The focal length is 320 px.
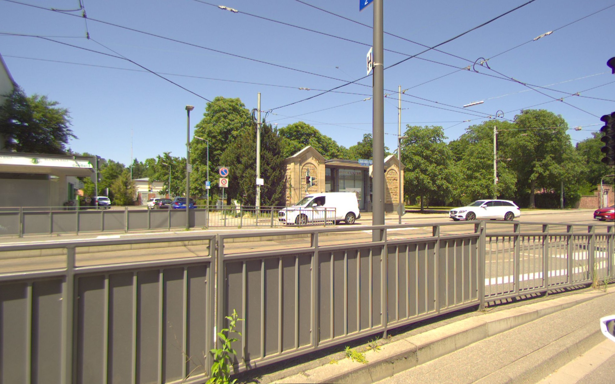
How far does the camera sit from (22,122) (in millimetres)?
24152

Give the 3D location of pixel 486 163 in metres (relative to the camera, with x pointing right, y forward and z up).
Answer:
(22.84, 40.74, 3.82)

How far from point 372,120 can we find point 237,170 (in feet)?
69.8

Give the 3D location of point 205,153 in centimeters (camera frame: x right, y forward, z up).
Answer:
(-1272, 3832, 474)

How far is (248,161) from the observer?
23485 millimetres

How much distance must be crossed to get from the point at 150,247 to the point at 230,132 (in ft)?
99.7

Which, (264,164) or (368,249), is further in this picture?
(264,164)

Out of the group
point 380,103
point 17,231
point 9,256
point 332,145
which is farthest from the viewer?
point 332,145

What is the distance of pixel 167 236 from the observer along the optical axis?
9570 mm

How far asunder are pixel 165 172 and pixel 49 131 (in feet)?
106

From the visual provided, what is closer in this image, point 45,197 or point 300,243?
point 300,243

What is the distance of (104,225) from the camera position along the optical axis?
434 inches

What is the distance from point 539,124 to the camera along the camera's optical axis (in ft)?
143

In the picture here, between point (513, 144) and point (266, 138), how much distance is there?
38.7 m

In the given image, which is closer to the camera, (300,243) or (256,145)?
(300,243)

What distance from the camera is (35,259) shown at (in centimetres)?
756

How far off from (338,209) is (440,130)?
70.0 ft

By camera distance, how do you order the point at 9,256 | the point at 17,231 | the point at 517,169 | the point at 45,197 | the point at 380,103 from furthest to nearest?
the point at 517,169, the point at 45,197, the point at 17,231, the point at 9,256, the point at 380,103

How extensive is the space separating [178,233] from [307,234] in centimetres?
474

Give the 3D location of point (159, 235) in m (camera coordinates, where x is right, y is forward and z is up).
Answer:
(-4.50, 9.48, -1.19)

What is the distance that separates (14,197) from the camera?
1804 cm

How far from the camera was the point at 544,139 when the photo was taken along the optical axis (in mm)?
44821

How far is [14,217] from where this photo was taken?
387 inches
